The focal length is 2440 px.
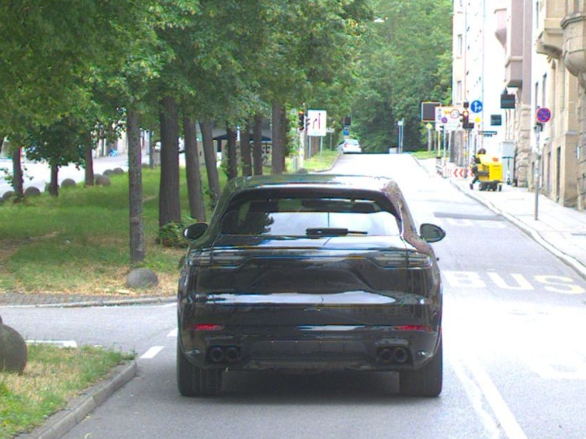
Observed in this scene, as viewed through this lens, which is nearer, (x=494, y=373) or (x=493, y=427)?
(x=493, y=427)

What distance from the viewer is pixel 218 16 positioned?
117ft

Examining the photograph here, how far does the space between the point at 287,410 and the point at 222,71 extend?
20.3m

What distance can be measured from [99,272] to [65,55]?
14875mm

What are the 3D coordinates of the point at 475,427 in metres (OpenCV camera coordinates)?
(1.21, 1.37, 16.12)

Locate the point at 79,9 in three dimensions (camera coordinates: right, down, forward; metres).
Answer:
(-1.92, -1.88, 22.03)

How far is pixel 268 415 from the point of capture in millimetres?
16961

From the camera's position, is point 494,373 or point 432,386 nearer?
point 432,386

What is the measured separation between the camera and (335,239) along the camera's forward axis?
17.2 meters

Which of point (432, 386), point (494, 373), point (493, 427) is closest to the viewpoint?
point (493, 427)

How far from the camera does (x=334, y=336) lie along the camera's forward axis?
17.0 m

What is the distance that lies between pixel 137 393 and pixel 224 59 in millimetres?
18030

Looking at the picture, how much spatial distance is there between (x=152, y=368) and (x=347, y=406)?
9.74ft

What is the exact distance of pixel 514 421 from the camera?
54.4 feet

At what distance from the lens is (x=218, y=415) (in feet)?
55.6

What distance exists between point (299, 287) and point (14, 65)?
6.36m

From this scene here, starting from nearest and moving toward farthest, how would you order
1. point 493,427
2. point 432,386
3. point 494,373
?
1. point 493,427
2. point 432,386
3. point 494,373

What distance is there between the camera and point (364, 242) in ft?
56.1

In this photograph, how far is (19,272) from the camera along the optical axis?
36750 millimetres

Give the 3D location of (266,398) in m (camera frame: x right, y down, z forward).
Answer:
(-0.19, 1.33, 18.20)

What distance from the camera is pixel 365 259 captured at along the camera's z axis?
1706 cm

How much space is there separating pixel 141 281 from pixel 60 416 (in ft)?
69.7
